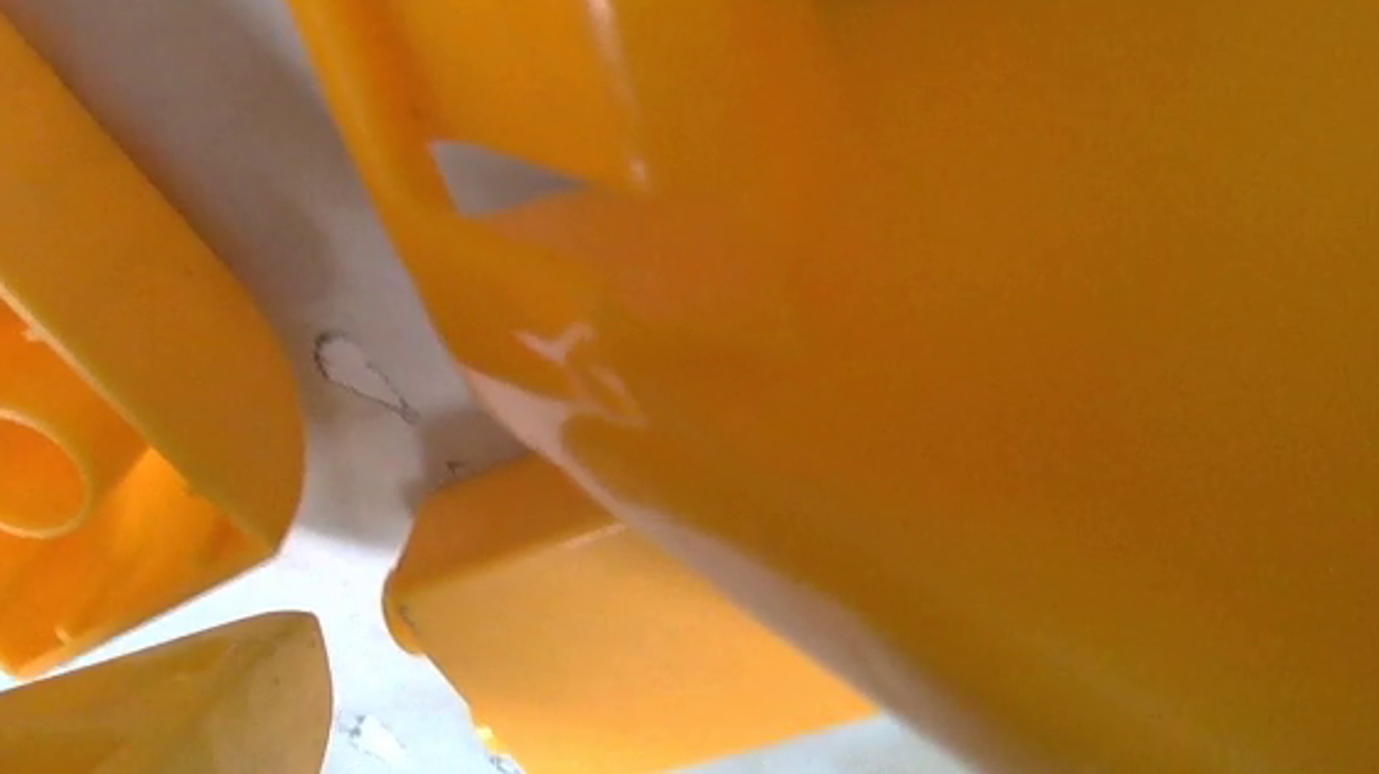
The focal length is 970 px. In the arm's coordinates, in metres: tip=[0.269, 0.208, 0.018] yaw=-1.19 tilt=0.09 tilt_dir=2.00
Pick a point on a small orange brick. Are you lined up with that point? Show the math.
Small orange brick: at (598, 637)
Going straight down, the gripper lands at: (650, 658)
Offset right in the image ~ -0.004 m
Offset up in the image ~ 0.007 m
Image right, in the arm's axes = (cos(yaw), sin(yaw)) = (cos(-1.19), sin(-1.19)) = (0.372, -0.928)
Image up, in the arm's axes = (-sin(yaw), cos(yaw)) = (0.928, 0.372)
Move = offset right * image right + offset up * image up = -0.004 * (0.372, -0.928) + 0.007 * (0.928, 0.372) = (0.005, 0.006) m
New position = tip + move = (0.269, 0.208) + (0.005, 0.006) = (0.274, 0.214) m
Length of the move = sqrt(0.005**2 + 0.006**2) = 0.008 m
Lined up (within 0.02 m)? 0.008 < 0.02, so yes
